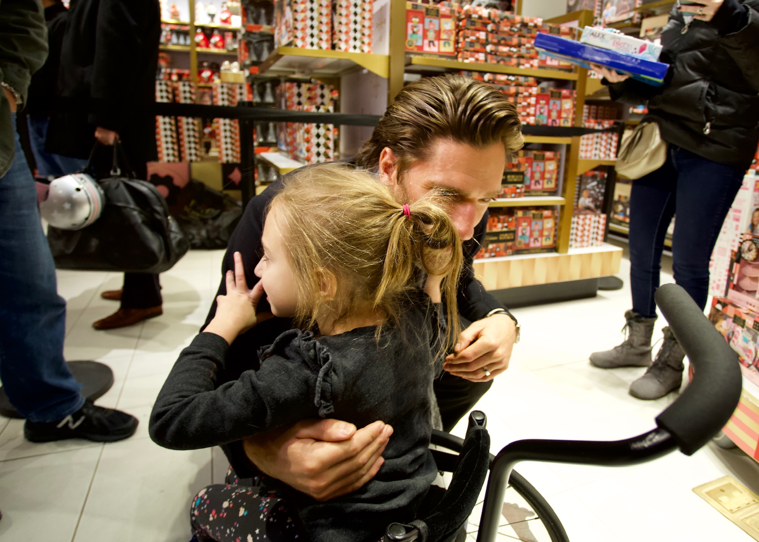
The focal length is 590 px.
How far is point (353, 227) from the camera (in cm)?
94.6
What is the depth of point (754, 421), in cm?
150.4
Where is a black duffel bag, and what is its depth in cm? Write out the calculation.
Pixel: (122, 230)
Endpoints: (51, 251), (171, 216)
Size in pixels = √((171 − 51)² + (251 − 216)²) = 125 px
Physical size ≈ 37.8 cm
Depth = focal length × physical size ÷ size in pixels = 590 × 37.8 ÷ 125 = 178.4 cm
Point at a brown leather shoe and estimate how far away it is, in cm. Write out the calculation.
Pixel: (127, 317)
Endpoints: (93, 325), (162, 309)
Size in pixels = √((162 − 93)² + (325 − 309)²) = 71 px
Physical size ≈ 28.6 cm
Depth = focal length × physical size ÷ size in pixels = 590 × 28.6 ÷ 71 = 237.7 cm
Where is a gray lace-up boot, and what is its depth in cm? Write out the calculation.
Pixel: (661, 371)
Endpoints: (645, 398), (677, 342)
Size in pixels = √((677 − 645)² + (398 − 342)²) = 64 px
Physical size ≈ 21.1 cm
Depth = focal length × physical size ÷ size in pixels = 590 × 21.1 ÷ 64 = 194.5 cm
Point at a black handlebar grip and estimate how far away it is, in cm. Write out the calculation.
Pixel: (706, 375)
Endpoints: (681, 287), (706, 442)
Size in pixels = √((706 − 681)² + (442 − 287)²) = 157 px
Physical size ≈ 17.8 cm
Depth = focal length × physical size ÷ size in pixels = 590 × 17.8 ÷ 157 = 66.9 cm
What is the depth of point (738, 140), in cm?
170.1
